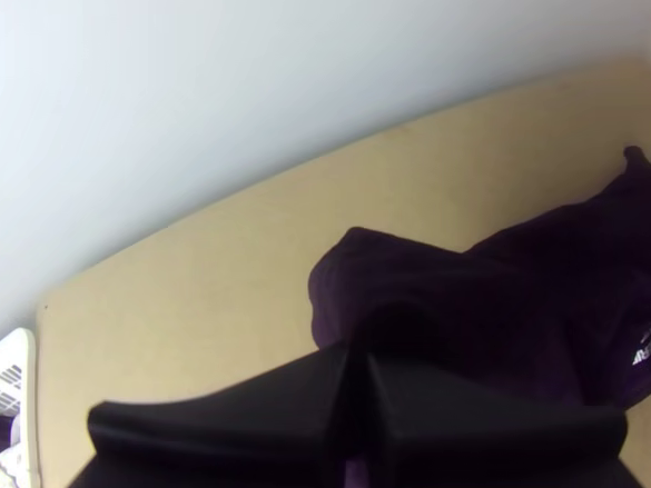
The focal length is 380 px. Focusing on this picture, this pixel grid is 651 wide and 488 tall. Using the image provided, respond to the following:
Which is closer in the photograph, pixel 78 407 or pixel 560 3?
pixel 78 407

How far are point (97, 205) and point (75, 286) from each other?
5.44 inches

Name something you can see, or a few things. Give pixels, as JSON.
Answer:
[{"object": "dark t-shirt", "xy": [615, 265]}]

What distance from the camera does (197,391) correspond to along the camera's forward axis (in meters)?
0.333

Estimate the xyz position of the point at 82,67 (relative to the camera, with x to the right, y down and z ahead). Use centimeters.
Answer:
(-32.5, -23.3, 39.4)

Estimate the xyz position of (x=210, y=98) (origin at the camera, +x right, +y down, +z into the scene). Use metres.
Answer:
(-0.162, -0.203, 0.493)

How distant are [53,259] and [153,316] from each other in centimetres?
33.7

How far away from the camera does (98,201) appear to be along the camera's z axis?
0.535m

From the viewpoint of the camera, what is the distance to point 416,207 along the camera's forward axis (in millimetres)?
415

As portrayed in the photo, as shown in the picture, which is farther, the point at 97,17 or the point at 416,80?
the point at 416,80

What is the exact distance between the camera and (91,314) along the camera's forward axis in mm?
431

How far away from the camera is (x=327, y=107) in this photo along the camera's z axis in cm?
56.2

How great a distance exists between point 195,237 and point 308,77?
274mm

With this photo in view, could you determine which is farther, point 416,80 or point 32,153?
point 416,80

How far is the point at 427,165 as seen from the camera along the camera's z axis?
455mm

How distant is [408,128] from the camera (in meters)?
0.512

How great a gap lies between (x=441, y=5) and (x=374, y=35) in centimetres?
12.0

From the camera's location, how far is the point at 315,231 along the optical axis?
0.425m
